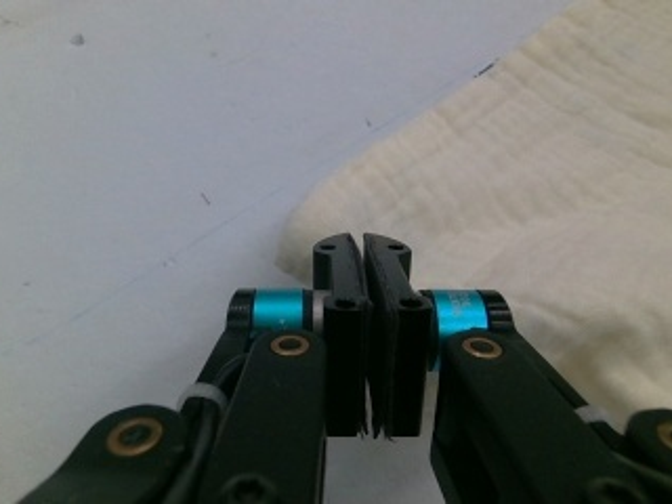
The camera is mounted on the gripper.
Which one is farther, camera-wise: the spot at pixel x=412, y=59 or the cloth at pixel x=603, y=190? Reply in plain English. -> The spot at pixel x=412, y=59, it's more distant.
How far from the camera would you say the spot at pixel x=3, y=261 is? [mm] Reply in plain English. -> 135 millimetres, roughly.
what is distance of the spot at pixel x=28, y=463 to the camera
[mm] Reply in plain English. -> The depth is 108 millimetres.
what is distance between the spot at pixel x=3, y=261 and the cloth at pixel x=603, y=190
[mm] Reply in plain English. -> That's roughly 193 millimetres.
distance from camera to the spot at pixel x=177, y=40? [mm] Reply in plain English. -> The spot at pixel x=177, y=40 sits about 187 millimetres away.
